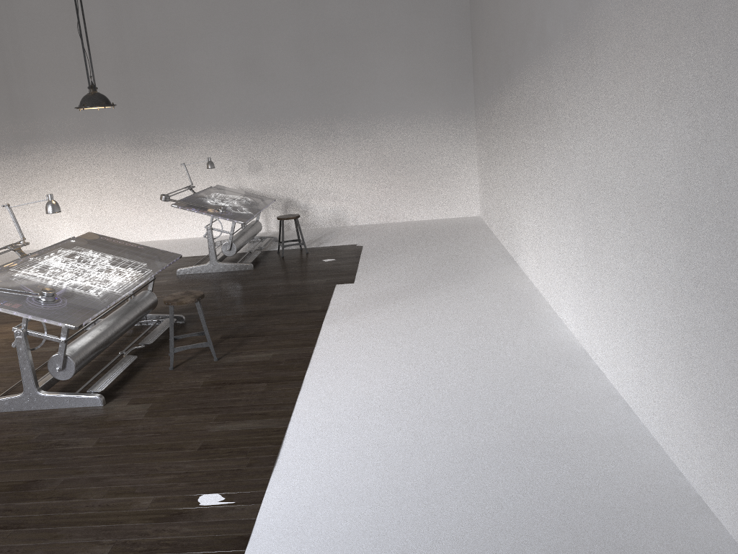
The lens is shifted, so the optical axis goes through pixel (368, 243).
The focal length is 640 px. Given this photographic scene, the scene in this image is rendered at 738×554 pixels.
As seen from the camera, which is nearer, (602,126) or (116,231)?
(602,126)

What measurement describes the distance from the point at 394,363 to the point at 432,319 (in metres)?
1.00

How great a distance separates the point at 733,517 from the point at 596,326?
70.9 inches

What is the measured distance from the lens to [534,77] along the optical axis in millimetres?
5618

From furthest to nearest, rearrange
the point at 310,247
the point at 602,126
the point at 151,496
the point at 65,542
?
the point at 310,247
the point at 602,126
the point at 151,496
the point at 65,542

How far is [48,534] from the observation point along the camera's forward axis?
2.99 m

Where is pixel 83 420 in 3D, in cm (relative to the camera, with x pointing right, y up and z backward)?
(-187, -115, -417)

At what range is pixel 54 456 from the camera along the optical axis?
373 cm

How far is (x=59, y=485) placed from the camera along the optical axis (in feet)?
11.2

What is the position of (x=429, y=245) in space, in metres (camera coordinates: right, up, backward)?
(0.80, -0.03, -8.49)

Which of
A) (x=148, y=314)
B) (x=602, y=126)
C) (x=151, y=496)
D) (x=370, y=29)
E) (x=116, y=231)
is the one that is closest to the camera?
(x=151, y=496)

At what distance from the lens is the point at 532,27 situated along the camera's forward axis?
18.2ft

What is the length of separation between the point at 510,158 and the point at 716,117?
4679 millimetres

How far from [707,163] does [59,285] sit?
4.23 m

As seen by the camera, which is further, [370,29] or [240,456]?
[370,29]

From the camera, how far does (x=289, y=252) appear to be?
8.84 m

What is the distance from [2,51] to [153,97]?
2497mm

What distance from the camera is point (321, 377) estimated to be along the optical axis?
452 cm

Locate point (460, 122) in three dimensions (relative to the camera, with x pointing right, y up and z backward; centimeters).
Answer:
(144, 190, -1009)

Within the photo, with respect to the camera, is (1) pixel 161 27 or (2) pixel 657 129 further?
(1) pixel 161 27

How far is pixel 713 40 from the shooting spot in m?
2.45

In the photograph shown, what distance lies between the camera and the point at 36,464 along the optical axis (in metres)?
3.65

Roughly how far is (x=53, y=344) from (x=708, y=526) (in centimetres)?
526
